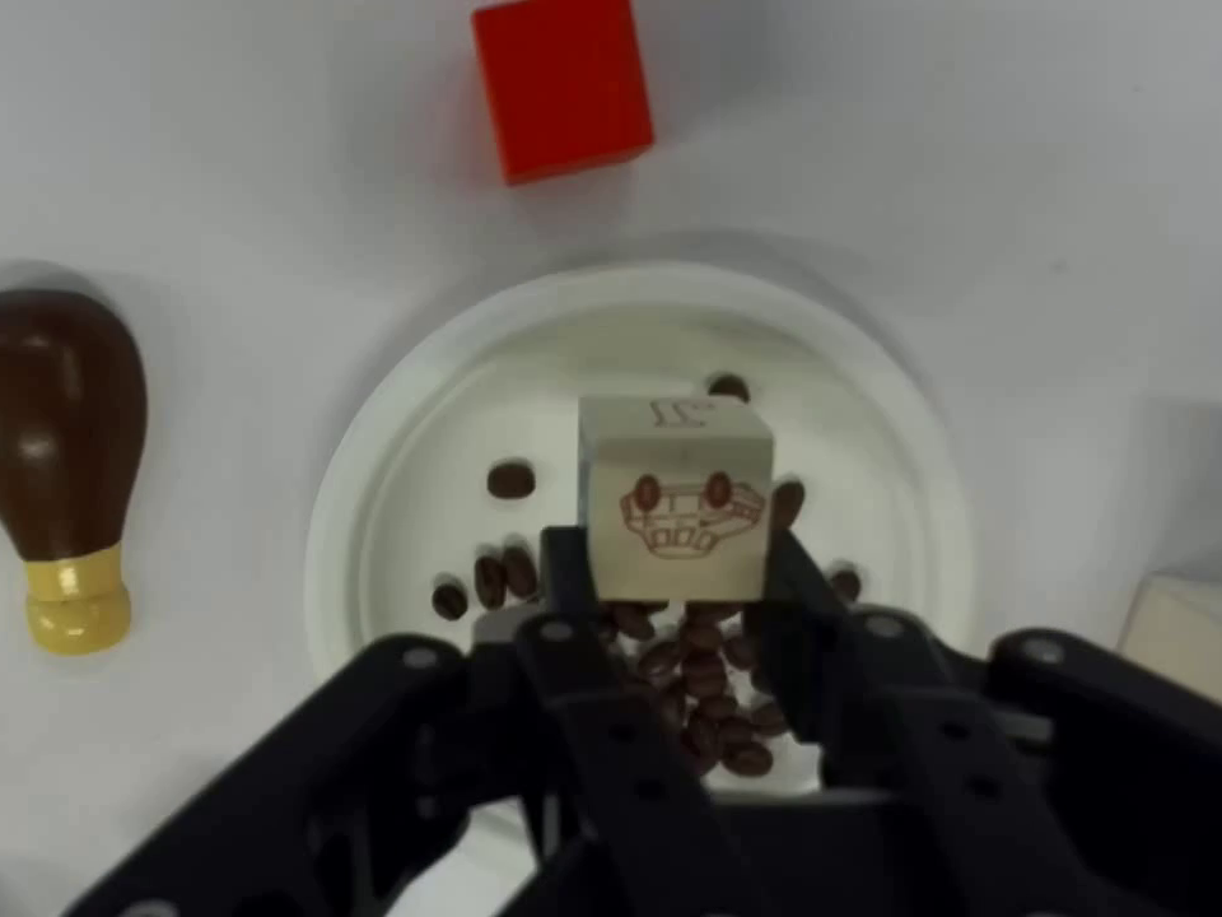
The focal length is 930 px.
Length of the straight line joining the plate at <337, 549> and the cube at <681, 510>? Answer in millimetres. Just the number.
91

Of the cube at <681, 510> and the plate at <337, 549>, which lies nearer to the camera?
cube

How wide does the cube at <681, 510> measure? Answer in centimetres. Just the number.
3.2

